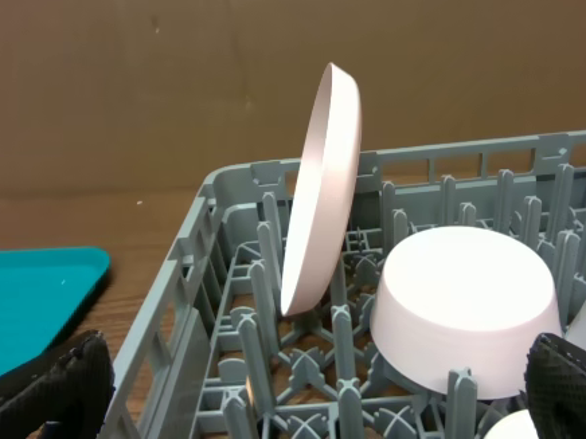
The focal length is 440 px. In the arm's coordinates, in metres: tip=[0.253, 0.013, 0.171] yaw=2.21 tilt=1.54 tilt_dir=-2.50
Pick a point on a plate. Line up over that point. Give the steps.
Plate: pixel (324, 185)
Going straight down, the gripper lands: below the picture
Gap right in the picture ≈ 0.000 m
Gap up in the picture ≈ 0.149 m
Picture right, in the arm's axes = (cos(yaw), sin(yaw)) = (cos(2.21), sin(2.21)) = (-0.597, 0.803)
Picture up, in the arm's axes = (-sin(yaw), cos(yaw)) = (-0.803, -0.597)
Move = gap right × picture right + gap up × picture up = 0.000 × (-0.597, 0.803) + 0.149 × (-0.803, -0.597) = (-0.120, -0.089) m
New position = tip + move = (0.253, 0.013) + (-0.120, -0.089) = (0.133, -0.076) m
Distance to move = √((-0.120)² + (-0.089)²) = 0.149 m
Lined up already (within 0.02 m)? 0.149 ≥ 0.02, so no
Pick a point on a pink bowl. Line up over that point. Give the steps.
Pink bowl: pixel (467, 306)
Going straight down, the gripper lands: below the picture
Gap right in the picture ≈ 0.073 m
Gap up in the picture ≈ 0.119 m
Picture right, in the arm's axes = (cos(yaw), sin(yaw)) = (cos(2.21), sin(2.21)) = (-0.597, 0.803)
Picture up, in the arm's axes = (-sin(yaw), cos(yaw)) = (-0.803, -0.597)
Move = gap right × picture right + gap up × picture up = 0.073 × (-0.597, 0.803) + 0.119 × (-0.803, -0.597) = (-0.139, -0.012) m
New position = tip + move = (0.253, 0.013) + (-0.139, -0.012) = (0.114, 0.001) m
Distance to move = √((-0.139)² + (-0.012)²) = 0.140 m
Lined up already (within 0.02 m)? 0.140 ≥ 0.02, so no
